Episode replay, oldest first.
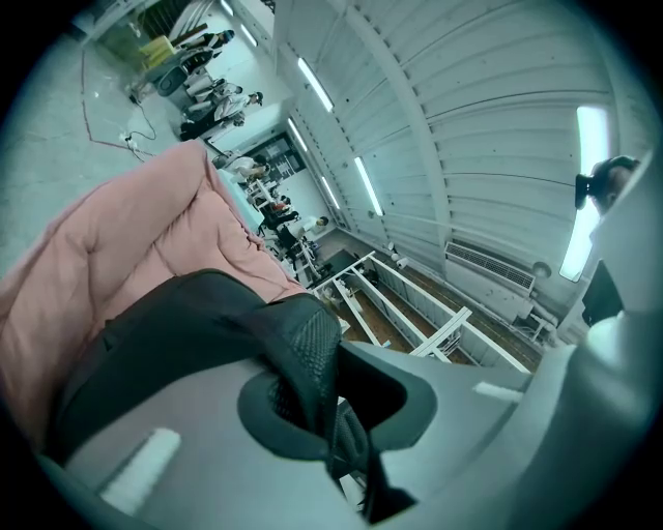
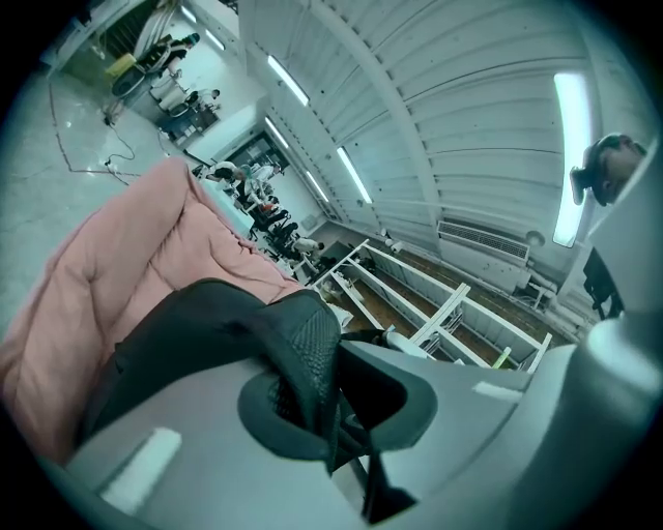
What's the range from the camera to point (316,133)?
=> About 3.14 metres
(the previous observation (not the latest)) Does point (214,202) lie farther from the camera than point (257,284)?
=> No
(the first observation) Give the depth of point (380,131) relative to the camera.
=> About 2.05 metres
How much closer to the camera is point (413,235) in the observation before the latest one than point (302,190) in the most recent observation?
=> 1.73 metres
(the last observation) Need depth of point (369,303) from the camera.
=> About 2.75 metres
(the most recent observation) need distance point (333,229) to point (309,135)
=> About 2.83 metres
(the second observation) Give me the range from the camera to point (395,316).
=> About 2.29 metres
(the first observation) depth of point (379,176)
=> About 2.90 metres
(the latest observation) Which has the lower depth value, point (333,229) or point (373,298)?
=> Point (373,298)
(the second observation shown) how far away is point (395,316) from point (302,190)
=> About 4.51 metres
